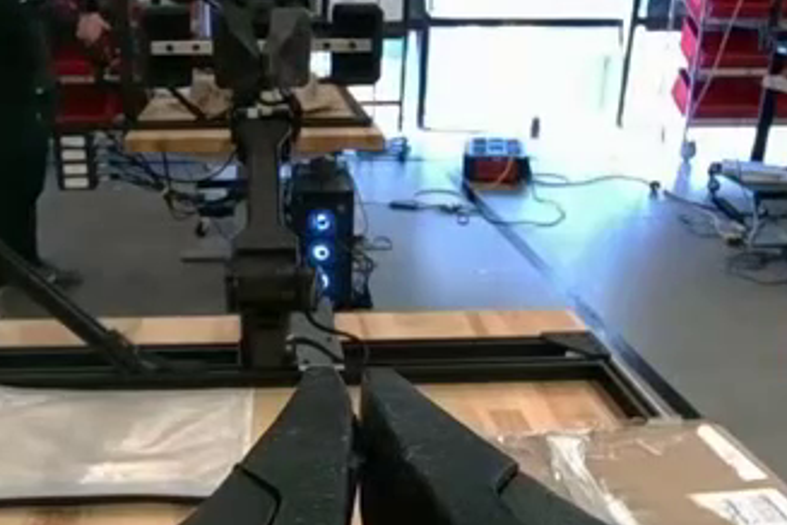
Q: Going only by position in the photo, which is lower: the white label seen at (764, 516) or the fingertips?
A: The white label seen at (764, 516).
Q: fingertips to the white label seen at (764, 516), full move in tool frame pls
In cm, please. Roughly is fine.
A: 26 centimetres to the right / 24 centimetres down / 28 centimetres forward.
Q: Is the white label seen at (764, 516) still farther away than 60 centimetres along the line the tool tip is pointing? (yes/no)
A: No.
